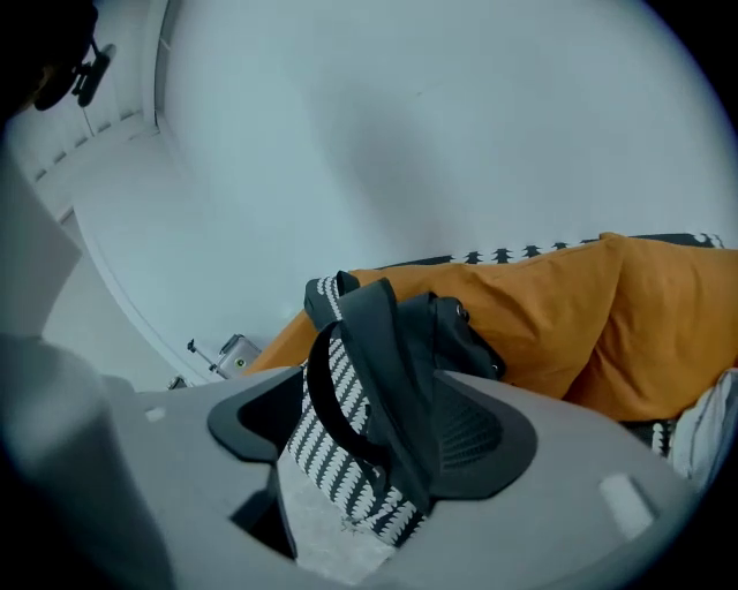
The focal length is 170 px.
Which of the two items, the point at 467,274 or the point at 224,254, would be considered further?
the point at 224,254

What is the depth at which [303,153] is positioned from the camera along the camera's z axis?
0.44m

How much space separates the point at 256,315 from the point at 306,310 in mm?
834

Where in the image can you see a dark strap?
(386, 369)

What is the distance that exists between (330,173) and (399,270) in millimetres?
358

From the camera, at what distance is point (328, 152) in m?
0.41

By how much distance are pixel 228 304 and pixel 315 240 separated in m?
1.22

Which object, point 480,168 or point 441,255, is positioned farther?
point 441,255

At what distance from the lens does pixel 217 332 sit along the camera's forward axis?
1.20 meters

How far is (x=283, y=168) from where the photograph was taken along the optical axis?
51.7 cm

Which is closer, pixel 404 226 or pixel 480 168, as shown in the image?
pixel 480 168

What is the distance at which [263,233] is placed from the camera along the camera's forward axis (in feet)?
2.80

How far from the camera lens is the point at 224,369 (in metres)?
1.02

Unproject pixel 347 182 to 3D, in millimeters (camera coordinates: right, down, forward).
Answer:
(-60, -308, 450)

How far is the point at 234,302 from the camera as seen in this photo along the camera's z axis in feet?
4.33

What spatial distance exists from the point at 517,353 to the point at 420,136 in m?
0.45

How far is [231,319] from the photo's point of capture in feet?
4.22

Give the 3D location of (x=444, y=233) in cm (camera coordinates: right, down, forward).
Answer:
(19.4, -14.6, 41.4)
